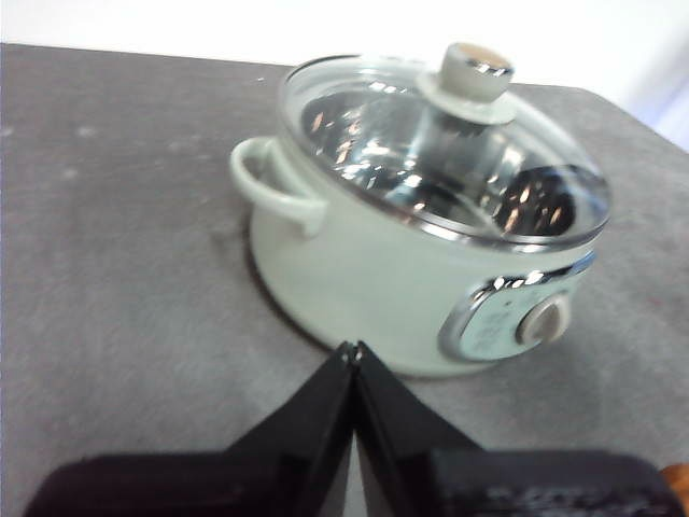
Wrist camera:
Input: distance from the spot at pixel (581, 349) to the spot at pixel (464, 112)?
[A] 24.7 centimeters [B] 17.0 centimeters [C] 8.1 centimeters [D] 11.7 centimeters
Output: A
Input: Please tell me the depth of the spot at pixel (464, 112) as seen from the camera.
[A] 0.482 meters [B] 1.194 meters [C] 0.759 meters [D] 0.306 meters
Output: D
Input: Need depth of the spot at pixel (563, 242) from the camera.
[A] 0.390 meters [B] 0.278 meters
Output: B
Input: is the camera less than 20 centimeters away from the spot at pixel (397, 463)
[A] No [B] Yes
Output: B
